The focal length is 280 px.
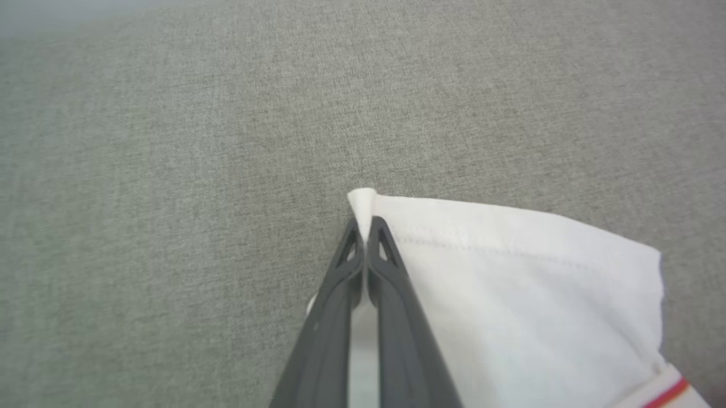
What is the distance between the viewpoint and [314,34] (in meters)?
0.127

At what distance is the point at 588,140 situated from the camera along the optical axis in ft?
0.350

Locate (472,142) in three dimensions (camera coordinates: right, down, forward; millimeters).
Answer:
(43, -21, 106)

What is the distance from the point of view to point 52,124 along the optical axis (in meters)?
0.113

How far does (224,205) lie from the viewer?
3.94 inches

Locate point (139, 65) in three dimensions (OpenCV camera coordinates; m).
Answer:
(-0.103, -0.061, 0.124)

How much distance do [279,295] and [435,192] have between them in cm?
6.5

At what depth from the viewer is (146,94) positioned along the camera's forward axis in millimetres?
117

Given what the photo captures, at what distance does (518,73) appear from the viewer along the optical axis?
11.8cm

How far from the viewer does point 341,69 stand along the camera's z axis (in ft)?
0.390

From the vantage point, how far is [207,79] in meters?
0.119

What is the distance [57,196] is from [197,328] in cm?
8.0

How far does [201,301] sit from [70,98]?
0.376 feet

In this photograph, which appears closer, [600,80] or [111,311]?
[111,311]

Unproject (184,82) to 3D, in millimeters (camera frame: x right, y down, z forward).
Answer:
(-77, -50, 119)

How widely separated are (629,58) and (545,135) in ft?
0.224

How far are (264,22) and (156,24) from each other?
58 mm

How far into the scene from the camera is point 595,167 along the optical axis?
0.103 metres

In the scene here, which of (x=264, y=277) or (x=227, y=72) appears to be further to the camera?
(x=227, y=72)

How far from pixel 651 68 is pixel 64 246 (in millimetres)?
259
